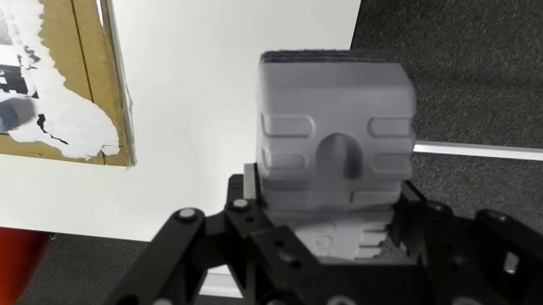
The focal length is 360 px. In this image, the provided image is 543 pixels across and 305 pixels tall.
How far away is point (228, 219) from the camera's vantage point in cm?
11.9

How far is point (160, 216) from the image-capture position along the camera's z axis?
39.5 cm

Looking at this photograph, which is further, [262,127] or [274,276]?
[262,127]

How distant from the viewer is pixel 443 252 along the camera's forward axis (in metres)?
0.100

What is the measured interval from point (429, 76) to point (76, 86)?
3.314ft

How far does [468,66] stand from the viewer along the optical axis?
3.419 feet

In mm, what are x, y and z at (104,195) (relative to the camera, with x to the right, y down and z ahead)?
(-181, 47, 379)

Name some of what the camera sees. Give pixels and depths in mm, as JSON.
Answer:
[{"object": "gray whiteboard eraser", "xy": [334, 98], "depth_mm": 126}]

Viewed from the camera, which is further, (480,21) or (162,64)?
(480,21)

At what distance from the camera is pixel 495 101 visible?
110.6 centimetres

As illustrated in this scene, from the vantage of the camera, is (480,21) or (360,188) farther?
(480,21)

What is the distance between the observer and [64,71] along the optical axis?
291mm

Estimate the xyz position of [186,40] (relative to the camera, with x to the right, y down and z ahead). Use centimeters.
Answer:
(-6.8, -8.9, 27.6)

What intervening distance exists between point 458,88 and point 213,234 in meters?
1.148

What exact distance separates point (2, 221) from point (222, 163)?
0.959ft

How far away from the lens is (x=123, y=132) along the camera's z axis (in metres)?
0.325

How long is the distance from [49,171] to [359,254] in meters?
0.340

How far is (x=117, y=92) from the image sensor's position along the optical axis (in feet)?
0.989
